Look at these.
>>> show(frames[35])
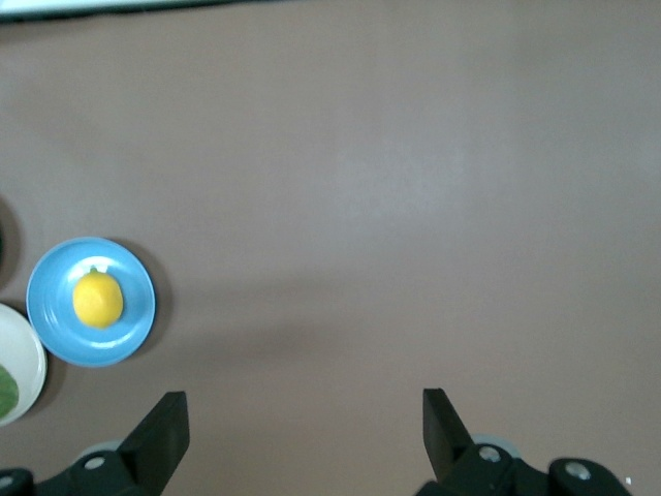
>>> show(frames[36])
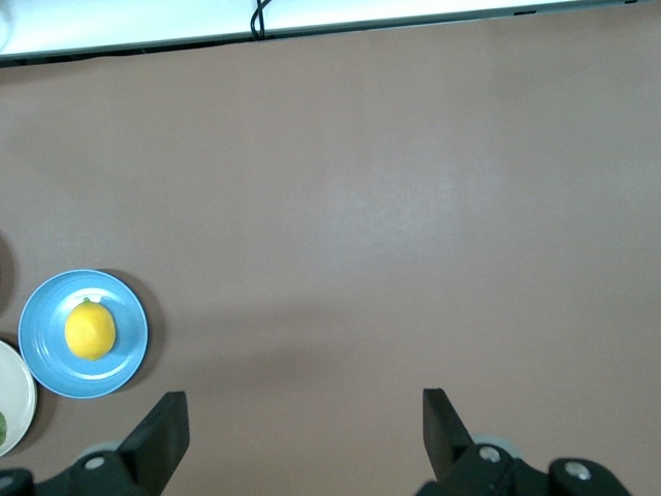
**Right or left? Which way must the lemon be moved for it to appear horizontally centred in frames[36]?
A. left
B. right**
B. right

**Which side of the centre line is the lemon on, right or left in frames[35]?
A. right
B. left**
B. left

